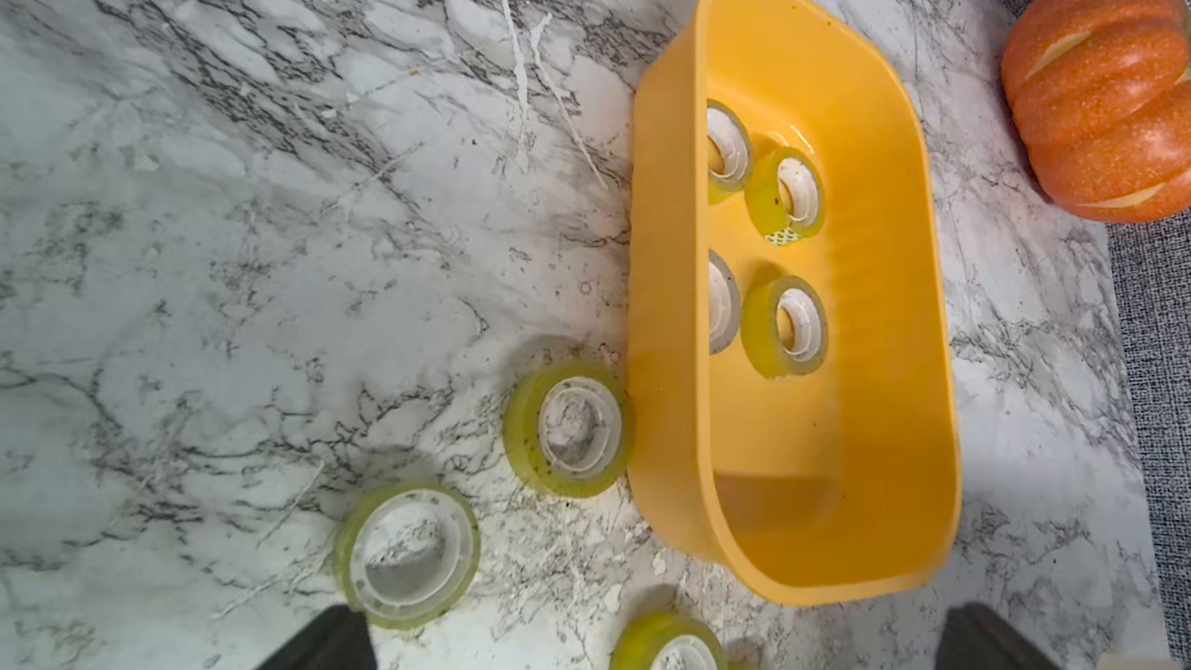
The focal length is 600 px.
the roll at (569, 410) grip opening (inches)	2
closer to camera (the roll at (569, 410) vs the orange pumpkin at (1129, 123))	roll
